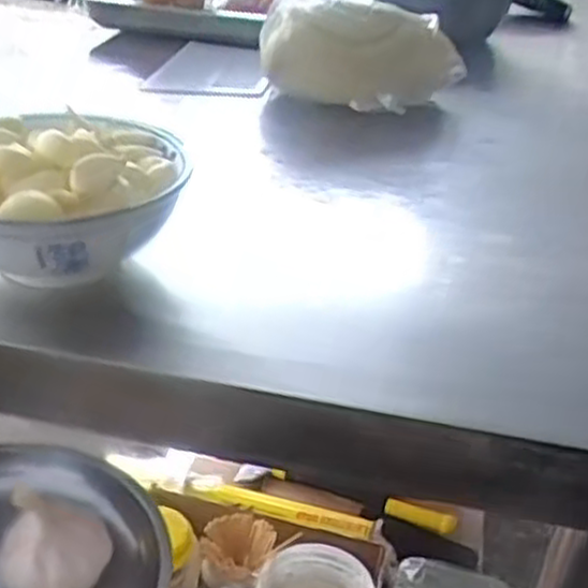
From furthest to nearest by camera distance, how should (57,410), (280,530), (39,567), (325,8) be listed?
(280,530) → (325,8) → (57,410) → (39,567)

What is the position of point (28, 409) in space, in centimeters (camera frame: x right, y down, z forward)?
(-14.7, 6.4, 44.7)

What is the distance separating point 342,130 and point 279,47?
97 millimetres

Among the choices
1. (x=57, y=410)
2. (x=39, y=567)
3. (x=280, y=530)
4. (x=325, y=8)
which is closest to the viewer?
(x=39, y=567)

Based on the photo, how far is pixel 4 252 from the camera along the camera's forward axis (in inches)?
16.35

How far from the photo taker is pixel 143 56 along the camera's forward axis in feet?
3.316

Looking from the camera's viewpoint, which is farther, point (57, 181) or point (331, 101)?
point (331, 101)

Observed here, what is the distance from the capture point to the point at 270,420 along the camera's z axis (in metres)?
0.416

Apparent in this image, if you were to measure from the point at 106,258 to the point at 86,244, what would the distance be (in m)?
0.018

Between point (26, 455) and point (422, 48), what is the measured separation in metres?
0.506

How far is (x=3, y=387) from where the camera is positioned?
1.438ft

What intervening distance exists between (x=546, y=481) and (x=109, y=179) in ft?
0.872

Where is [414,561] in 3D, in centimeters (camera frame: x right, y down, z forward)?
(14.3, 31.7, 96.9)

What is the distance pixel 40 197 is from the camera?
0.408 m

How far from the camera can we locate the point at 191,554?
34.69 inches

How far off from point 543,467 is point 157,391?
0.192 metres

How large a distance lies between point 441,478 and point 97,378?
18.4 cm

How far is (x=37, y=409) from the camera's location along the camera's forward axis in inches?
17.61

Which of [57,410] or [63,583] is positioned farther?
[57,410]

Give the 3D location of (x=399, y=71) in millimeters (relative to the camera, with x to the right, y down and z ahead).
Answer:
(94, -200, 751)

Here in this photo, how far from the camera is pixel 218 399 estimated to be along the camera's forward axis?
16.16 inches

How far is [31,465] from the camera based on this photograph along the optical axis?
1.508ft

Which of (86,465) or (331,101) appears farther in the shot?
(331,101)
